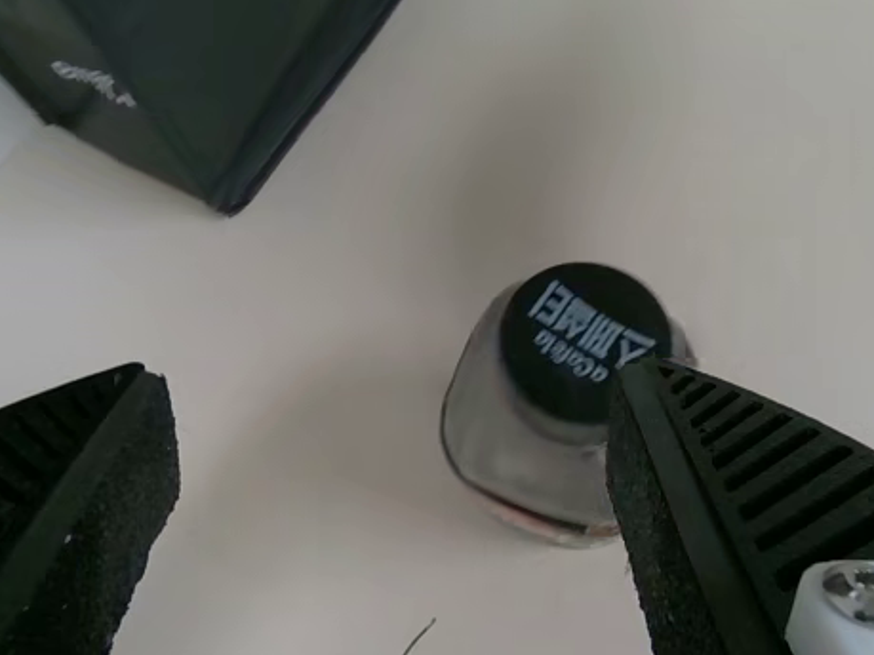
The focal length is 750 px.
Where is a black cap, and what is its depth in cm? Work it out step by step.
Position in the image: (579, 322)
Edge pixels: (524, 393), (634, 280)
Apparent size = sqrt((634 - 524)^2 + (393 - 280)^2) = 158 px
Actual size ≈ 3.6 cm
Depth = focal length * actual size / apparent size = 750 * 3.6 / 158 = 17.1 cm
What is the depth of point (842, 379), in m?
0.313
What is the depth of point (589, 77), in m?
0.379
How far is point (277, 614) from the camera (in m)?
0.302
